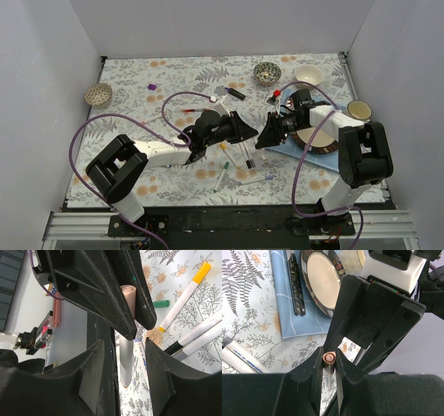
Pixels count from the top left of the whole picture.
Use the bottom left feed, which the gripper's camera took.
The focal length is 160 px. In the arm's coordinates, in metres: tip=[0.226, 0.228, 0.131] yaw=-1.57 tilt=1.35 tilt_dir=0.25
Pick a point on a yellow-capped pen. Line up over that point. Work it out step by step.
Yellow-capped pen: pixel (185, 296)
Going straight down, the gripper lands at: (183, 355)
Offset right in the image ~ 0.017 m
Offset up in the image ~ 0.089 m
Image right, in the arm's axes = (cos(yaw), sin(yaw)) = (cos(-1.57), sin(-1.57)) = (0.001, -1.000)
Image up, in the arm's axes = (-sin(yaw), cos(yaw)) = (1.000, 0.001)
Move = offset right * image right + offset up * image up = 0.017 * (0.001, -1.000) + 0.089 * (1.000, 0.001) = (0.089, -0.017) m
New position = tip + move = (0.226, 0.228) + (0.089, -0.017) = (0.315, 0.211) m
Length of the move = sqrt(0.089**2 + (-0.017)**2) = 0.091 m
Lined up before moving (within 0.02 m)? 0.091 >= 0.02, so no
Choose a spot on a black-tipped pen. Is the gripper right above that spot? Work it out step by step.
Black-tipped pen: pixel (213, 319)
Going straight down, the gripper lands at: (183, 355)
Offset right in the image ~ 0.049 m
Offset up in the image ~ 0.039 m
Image right, in the arm's axes = (cos(yaw), sin(yaw)) = (cos(-1.57), sin(-1.57)) = (0.001, -1.000)
Image up, in the arm's axes = (-sin(yaw), cos(yaw)) = (1.000, 0.001)
Move = offset right * image right + offset up * image up = 0.049 * (0.001, -1.000) + 0.039 * (1.000, 0.001) = (0.039, -0.049) m
New position = tip + move = (0.226, 0.228) + (0.039, -0.049) = (0.265, 0.179) m
Length of the move = sqrt(0.039**2 + (-0.049)**2) = 0.063 m
Lined up (within 0.02 m)? 0.063 >= 0.02, so no
